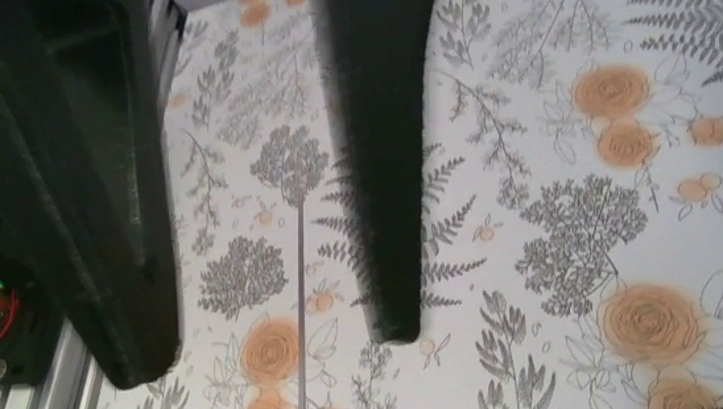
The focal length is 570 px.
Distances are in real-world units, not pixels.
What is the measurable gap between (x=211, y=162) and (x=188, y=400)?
0.182 meters

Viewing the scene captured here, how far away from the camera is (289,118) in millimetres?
426

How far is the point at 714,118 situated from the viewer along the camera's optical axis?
0.329m

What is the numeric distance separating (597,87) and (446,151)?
0.094 m

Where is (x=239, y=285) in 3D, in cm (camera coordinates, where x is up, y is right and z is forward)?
(-5.2, -7.9, 35.6)

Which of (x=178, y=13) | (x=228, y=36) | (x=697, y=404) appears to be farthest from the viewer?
(x=178, y=13)

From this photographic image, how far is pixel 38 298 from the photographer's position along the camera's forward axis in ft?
1.250

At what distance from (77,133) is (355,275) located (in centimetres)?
27.5

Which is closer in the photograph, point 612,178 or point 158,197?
point 158,197

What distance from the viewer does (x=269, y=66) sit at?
0.464 metres

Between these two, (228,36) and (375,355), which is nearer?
(375,355)

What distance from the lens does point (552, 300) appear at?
29.7 centimetres

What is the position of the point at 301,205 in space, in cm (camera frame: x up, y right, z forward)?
(-0.1, -4.1, 37.7)

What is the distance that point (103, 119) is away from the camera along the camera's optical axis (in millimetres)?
87

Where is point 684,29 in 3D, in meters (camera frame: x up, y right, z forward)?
(0.103, 0.190, 0.367)

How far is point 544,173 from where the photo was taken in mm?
339

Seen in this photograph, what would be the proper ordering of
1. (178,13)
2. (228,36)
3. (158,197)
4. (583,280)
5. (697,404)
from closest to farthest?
(158,197) < (697,404) < (583,280) < (228,36) < (178,13)

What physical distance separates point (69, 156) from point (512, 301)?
26.9 cm

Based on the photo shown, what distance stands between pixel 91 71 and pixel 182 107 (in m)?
0.401

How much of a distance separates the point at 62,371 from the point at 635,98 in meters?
0.398

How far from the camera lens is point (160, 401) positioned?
1.070ft

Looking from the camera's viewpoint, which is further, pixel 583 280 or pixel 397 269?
pixel 583 280

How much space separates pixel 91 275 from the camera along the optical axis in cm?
6.3
